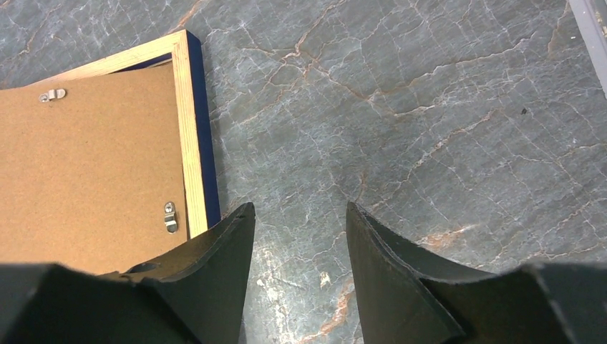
(1) When you look at this photo, can you tell me which of the two, point 520,104 or point 243,223, is positioned farther away from the camera that took it?
Solution: Point 520,104
(2) Find the depth of point 194,276. (Unit: mm) Roughly is fine.
Solution: Roughly 67 mm
(3) So how far away from us is point 168,236 in this picture? (Unit: mm) Roughly is fine.
Solution: Roughly 240 mm
(4) farther from camera: point 57,149 or point 197,314?
Solution: Point 57,149
